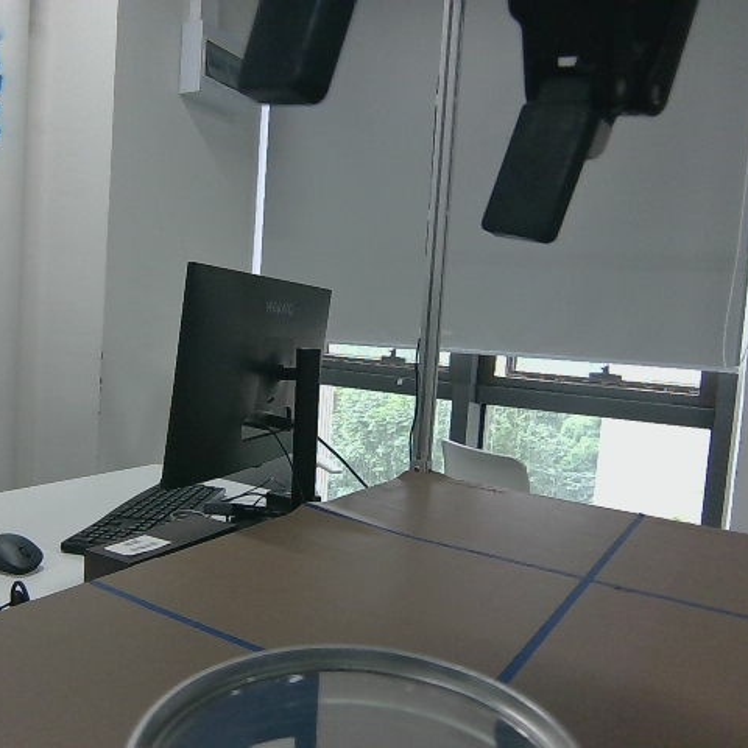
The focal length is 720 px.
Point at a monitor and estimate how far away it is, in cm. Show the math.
Position in the image: (250, 349)
Edges: (239, 471), (263, 276)
Size in pixels = sqrt((263 - 239)^2 + (471 - 276)^2) = 196 px
Real size: about 31.4 cm
Distance = focal length * real size / size in pixels = 720 * 31.4 / 196 = 115.3 cm
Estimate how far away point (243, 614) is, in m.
0.676
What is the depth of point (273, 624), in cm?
66.0
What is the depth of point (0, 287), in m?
2.430
